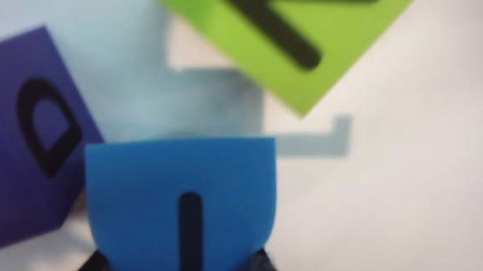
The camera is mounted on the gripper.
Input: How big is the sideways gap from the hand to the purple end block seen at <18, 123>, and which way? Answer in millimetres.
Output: left: 44
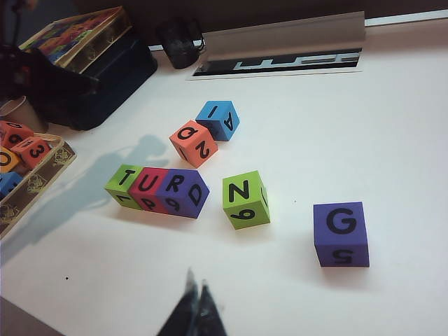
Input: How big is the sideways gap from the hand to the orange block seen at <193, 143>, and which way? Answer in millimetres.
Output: left: 55
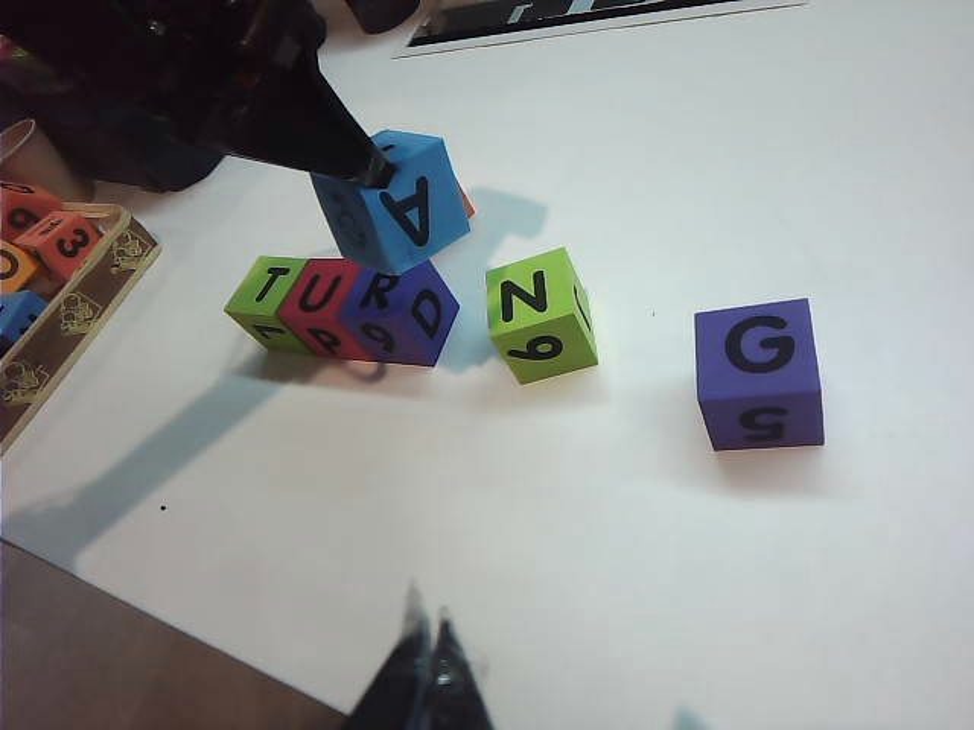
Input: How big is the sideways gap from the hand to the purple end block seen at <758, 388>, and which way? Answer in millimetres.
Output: right: 119
